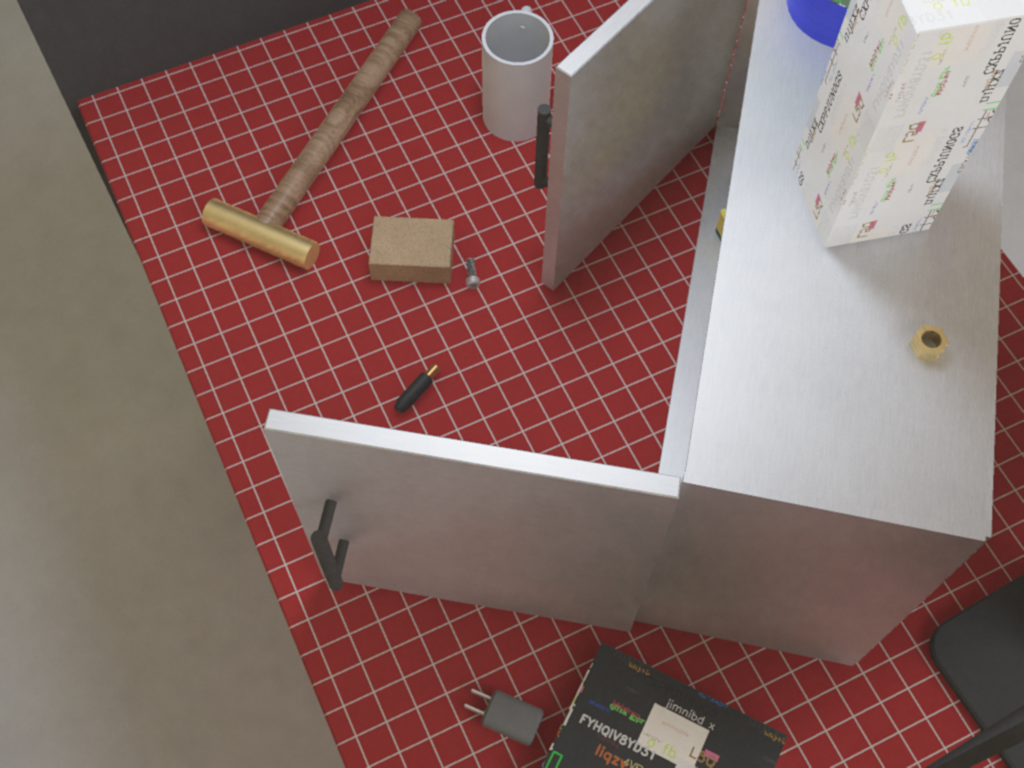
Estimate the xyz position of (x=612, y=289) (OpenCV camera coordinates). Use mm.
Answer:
(93, -87, 1128)

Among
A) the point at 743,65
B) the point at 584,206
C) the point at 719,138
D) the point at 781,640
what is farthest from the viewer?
the point at 719,138

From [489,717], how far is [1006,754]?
396mm

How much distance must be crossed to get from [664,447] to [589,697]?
228 mm

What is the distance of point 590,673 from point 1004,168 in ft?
5.049

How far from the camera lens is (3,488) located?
6.008 ft

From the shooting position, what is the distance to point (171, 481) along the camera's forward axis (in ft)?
6.036

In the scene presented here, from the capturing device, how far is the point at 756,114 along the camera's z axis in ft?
2.790

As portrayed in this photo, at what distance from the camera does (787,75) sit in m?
0.866

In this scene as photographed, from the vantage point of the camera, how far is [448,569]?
0.919 m

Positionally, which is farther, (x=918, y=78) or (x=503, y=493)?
(x=503, y=493)

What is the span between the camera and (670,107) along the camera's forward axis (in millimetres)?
1072

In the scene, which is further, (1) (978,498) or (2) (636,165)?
(2) (636,165)

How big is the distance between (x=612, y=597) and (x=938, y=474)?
10.83 inches

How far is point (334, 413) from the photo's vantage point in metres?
1.068

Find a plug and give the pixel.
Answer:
(416, 389)

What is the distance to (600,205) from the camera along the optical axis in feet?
3.554

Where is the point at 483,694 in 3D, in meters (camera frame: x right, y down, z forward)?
(-0.022, 0.241, 0.948)
